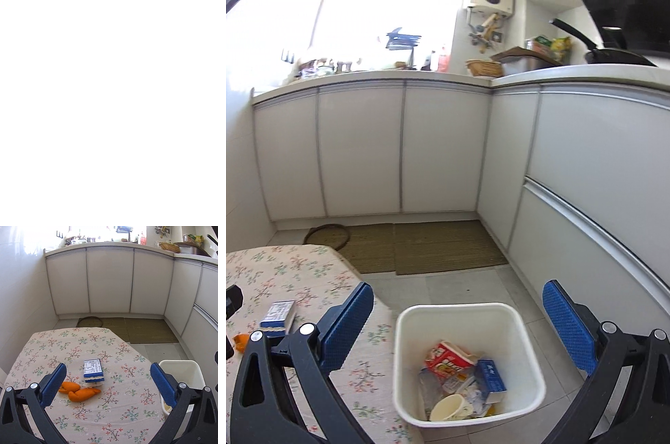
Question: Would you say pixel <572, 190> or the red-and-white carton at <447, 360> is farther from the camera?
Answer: Pixel <572, 190>, by depth.

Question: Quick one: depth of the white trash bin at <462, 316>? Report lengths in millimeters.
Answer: Its depth is about 377 millimetres.

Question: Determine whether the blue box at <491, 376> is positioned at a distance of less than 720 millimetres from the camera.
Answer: yes

